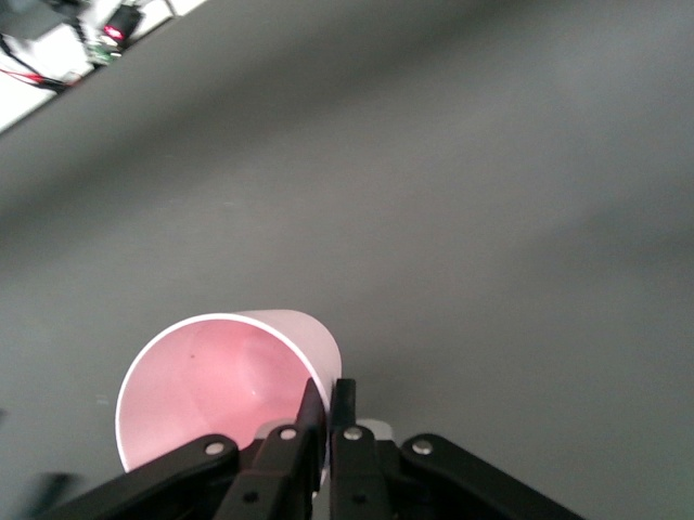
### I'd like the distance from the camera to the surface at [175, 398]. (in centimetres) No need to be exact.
It's roughly 18 cm from the lens.

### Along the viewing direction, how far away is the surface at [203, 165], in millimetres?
Close to 574 mm.

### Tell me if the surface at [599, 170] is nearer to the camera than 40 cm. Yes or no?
no

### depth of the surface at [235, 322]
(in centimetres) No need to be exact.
The camera is 20 cm from the surface at [235, 322].

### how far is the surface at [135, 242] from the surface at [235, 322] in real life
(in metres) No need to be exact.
My estimate is 0.49 m.

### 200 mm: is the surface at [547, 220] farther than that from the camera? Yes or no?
yes

